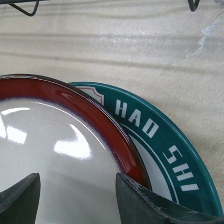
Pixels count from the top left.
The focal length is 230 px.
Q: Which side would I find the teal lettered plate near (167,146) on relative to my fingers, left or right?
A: Easy: right.
